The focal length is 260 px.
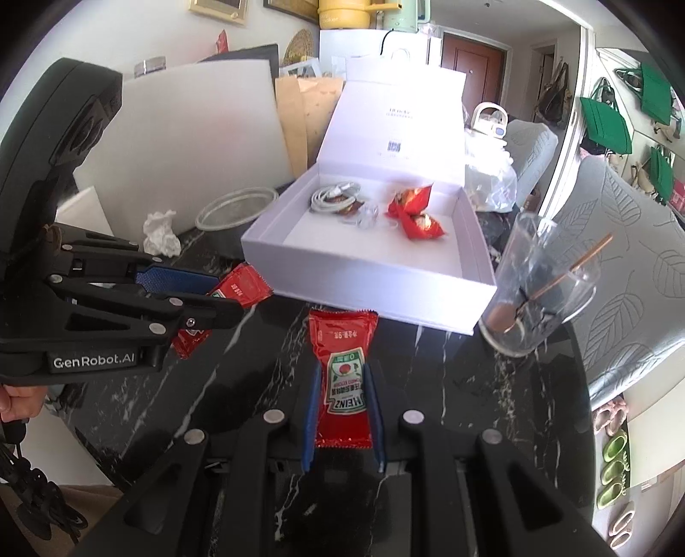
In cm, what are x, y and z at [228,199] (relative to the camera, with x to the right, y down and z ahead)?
(-14.2, -12.3, 29.8)

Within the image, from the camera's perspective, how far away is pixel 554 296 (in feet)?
0.46

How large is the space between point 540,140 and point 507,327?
56.3 centimetres

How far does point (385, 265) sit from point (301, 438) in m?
0.15

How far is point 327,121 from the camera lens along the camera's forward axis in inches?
16.16

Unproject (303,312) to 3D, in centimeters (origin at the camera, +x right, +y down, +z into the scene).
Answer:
(-3.4, 1.4, 24.1)

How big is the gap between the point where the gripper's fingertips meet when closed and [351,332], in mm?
20

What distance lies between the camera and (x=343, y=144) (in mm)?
363

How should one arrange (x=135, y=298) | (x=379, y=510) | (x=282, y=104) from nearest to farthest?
(x=135, y=298)
(x=379, y=510)
(x=282, y=104)

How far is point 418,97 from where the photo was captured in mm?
365

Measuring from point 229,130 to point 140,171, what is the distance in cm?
14.8

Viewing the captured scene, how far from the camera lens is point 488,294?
7.54 inches

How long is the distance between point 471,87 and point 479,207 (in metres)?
3.89

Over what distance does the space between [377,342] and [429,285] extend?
6.5 centimetres

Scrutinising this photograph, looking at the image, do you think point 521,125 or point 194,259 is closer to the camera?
point 194,259

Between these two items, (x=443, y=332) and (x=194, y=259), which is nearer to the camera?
(x=443, y=332)

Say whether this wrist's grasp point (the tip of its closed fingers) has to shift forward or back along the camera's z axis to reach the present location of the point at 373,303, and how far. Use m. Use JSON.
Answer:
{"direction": "forward", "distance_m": 0.102}

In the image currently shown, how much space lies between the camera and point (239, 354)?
206 millimetres

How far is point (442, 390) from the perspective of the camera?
0.622ft

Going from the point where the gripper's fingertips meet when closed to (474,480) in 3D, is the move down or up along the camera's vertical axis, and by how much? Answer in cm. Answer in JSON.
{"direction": "down", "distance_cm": 1.8}

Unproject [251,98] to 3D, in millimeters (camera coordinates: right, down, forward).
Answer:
(-142, -318, 316)

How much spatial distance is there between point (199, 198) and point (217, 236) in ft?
0.47

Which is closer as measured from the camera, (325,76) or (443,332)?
(443,332)

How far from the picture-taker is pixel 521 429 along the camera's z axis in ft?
0.52

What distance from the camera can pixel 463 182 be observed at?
1.092 ft

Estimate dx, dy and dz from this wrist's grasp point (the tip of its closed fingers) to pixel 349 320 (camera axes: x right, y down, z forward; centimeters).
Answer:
(0.4, -2.3, 1.3)

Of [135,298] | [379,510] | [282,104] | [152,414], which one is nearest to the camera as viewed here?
[135,298]
